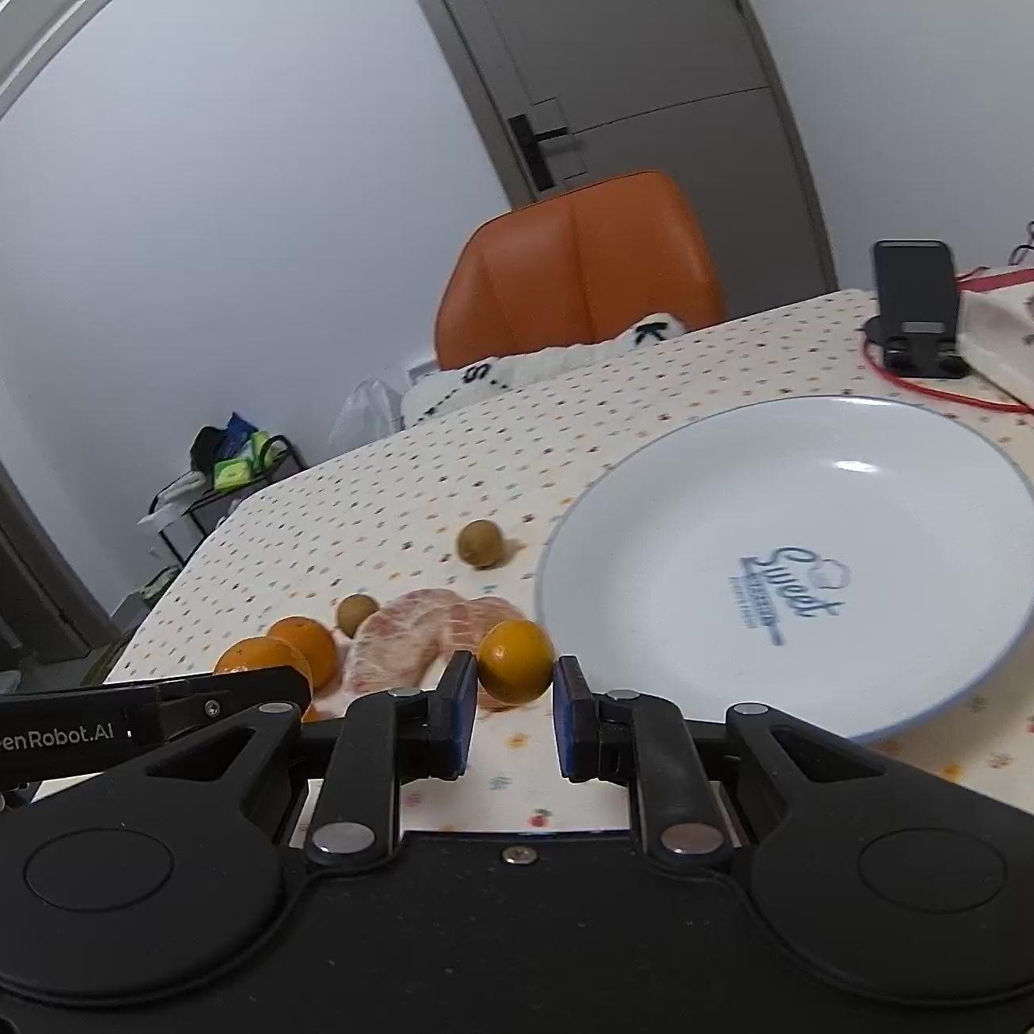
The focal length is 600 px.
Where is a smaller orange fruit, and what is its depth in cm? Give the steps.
Location: (517, 654)
Edges: (511, 619), (520, 704)
Size in the image = √((520 − 511)² + (704 − 619)²) = 85 px
Actual size ≈ 2.2 cm
Depth = focal length × actual size ÷ size in the image = 600 × 2.2 ÷ 85 = 15.5 cm
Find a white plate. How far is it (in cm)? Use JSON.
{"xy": [840, 561], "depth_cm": 22.8}
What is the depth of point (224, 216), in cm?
156.2
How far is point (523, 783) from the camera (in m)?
0.210
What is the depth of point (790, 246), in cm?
151.7
